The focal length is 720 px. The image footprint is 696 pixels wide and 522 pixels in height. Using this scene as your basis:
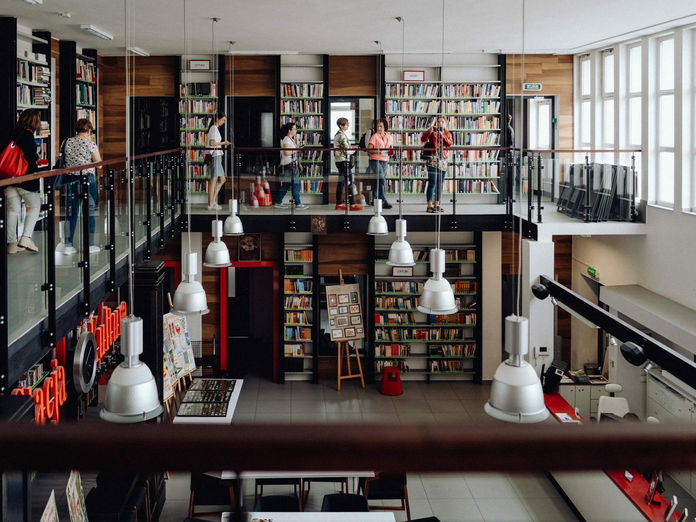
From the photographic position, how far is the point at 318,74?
12.7 m

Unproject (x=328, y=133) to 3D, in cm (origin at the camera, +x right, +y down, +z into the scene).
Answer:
(-35, -225, 1275)

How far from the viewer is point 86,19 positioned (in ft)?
30.5

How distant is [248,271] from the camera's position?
1396 cm

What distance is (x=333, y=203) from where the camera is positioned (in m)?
11.1

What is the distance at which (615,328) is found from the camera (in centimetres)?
655

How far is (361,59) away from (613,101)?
432cm

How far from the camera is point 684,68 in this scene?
30.6 feet

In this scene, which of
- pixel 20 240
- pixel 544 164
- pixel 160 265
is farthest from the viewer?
pixel 544 164

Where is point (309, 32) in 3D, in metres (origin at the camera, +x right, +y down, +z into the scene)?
(-0.54, -3.24, 10.22)

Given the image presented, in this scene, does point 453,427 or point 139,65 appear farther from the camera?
point 139,65

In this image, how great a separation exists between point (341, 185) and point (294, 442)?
10.2m

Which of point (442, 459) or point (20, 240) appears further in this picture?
point (20, 240)

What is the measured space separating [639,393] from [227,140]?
312 inches

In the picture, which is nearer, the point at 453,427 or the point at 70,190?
the point at 453,427

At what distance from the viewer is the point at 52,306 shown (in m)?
5.01

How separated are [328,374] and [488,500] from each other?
16.0ft

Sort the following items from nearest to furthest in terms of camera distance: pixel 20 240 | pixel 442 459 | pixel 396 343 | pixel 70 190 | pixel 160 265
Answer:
pixel 442 459
pixel 20 240
pixel 70 190
pixel 160 265
pixel 396 343

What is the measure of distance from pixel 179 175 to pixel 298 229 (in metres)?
1.96

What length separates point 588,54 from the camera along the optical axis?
12.5 meters

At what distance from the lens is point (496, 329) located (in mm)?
12669

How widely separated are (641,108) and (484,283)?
3.83 metres

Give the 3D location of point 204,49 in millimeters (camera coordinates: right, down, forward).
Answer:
(-2410, -3552, 12114)
